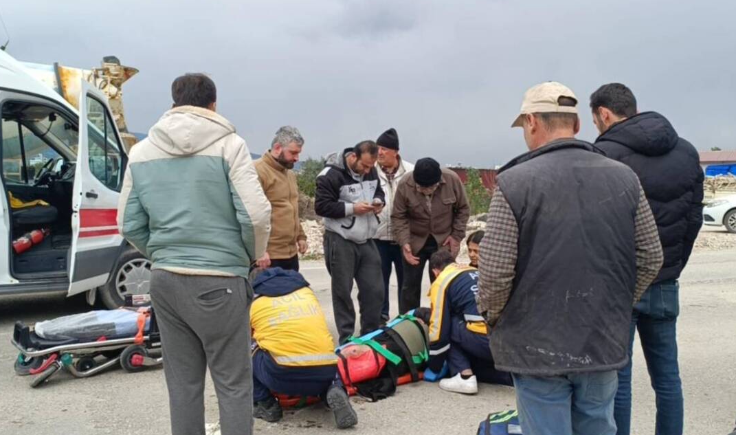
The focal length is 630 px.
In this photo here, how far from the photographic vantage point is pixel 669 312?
3209mm

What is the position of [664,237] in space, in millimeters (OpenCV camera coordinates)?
(1507, 101, 3195)

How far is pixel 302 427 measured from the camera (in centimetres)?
403

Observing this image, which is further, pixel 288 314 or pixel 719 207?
pixel 719 207

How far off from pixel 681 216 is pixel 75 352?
4344mm

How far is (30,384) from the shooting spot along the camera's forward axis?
4.83m

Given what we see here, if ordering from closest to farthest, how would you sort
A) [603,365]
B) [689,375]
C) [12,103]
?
[603,365] < [689,375] < [12,103]

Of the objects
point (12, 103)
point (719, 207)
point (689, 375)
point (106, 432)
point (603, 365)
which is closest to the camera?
point (603, 365)

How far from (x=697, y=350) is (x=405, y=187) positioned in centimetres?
309

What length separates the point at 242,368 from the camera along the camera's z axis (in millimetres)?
3196

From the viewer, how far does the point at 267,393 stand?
4133mm

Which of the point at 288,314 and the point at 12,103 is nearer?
the point at 288,314

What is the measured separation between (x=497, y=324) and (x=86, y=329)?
3.78 metres

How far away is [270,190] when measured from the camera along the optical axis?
5201 mm

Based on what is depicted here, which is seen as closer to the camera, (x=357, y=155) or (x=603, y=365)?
(x=603, y=365)

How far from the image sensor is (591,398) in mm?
2345

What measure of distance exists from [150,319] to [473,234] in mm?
2749

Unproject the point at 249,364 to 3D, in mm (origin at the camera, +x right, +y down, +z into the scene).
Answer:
(-614, 759, 3249)

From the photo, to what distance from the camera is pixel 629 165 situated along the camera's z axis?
314 centimetres

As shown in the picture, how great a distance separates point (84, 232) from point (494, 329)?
5.17 metres

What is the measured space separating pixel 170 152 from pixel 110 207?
164 inches

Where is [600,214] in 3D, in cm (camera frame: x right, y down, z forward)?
(83, -1, 224)

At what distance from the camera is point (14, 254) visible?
670 cm
